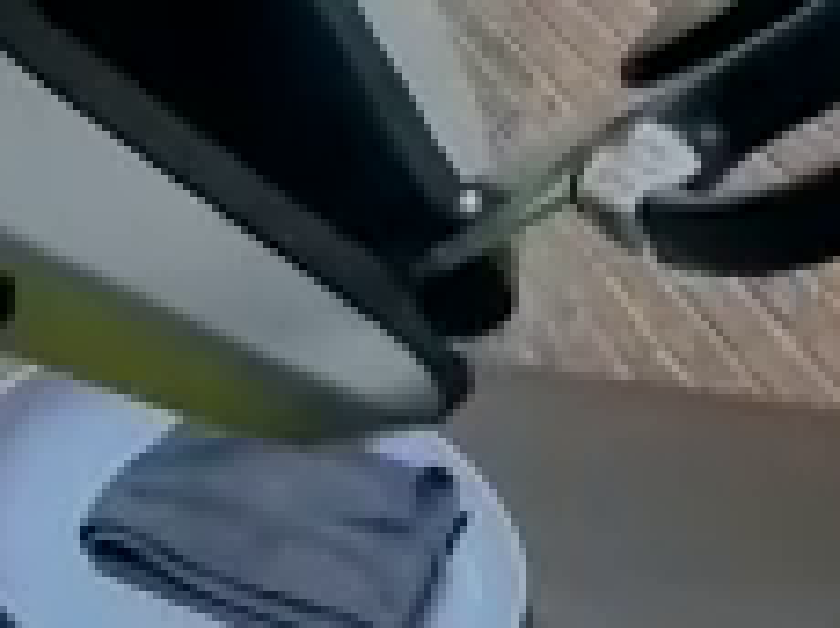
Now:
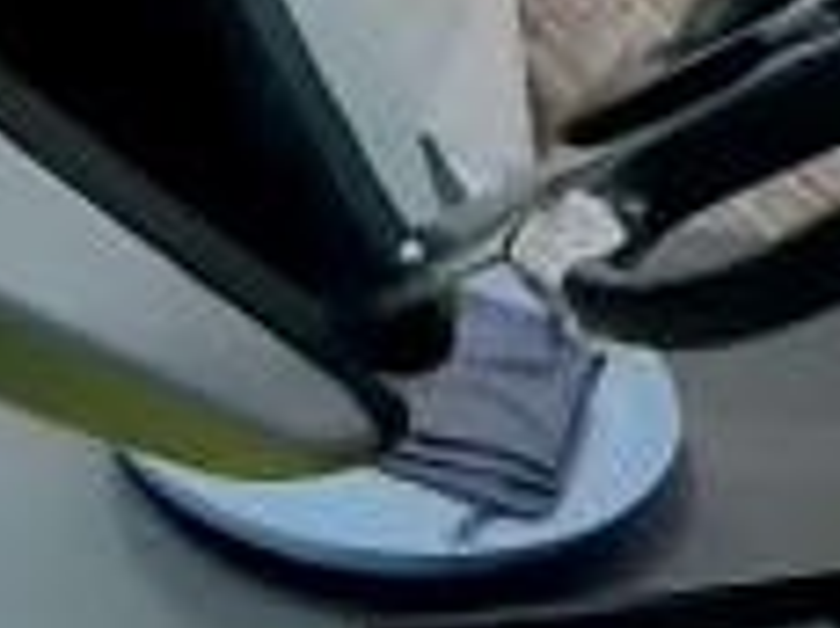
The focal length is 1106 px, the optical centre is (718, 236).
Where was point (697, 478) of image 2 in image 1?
out of view
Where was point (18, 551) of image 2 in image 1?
out of view
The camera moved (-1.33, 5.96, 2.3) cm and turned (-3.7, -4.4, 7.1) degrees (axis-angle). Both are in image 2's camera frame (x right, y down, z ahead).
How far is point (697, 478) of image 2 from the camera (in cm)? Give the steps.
Match in image 1: out of view, so can't triangulate
Depth by eye ≈ 50.1 cm
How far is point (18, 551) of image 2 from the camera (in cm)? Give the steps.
Match in image 1: out of view, so can't triangulate
Depth by eye ≈ 32.3 cm
